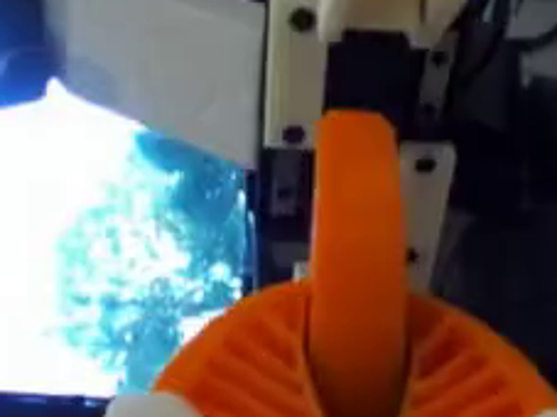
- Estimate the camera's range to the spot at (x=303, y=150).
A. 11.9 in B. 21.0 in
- A
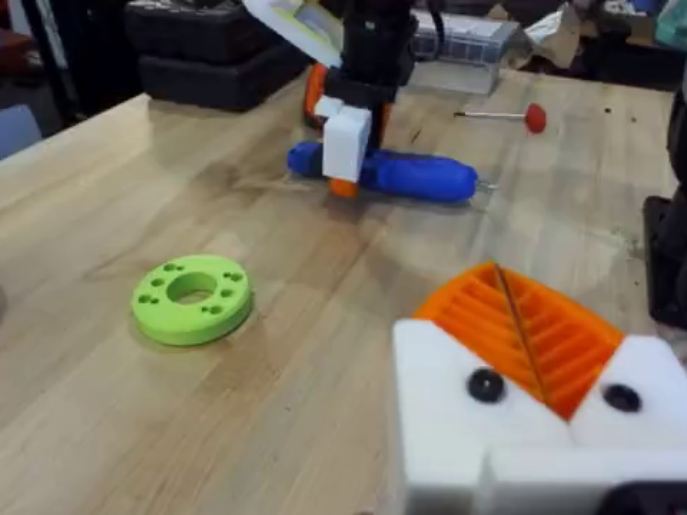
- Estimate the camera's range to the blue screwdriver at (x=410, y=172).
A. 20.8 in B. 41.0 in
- A
